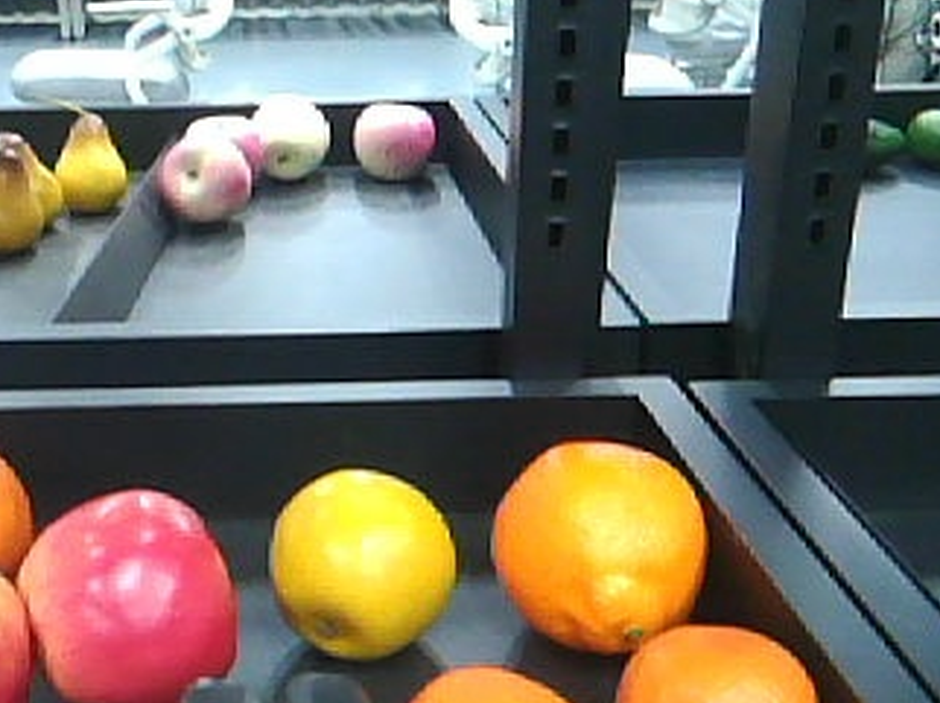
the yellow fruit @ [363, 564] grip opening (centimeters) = 8.3
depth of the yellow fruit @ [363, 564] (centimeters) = 61.9
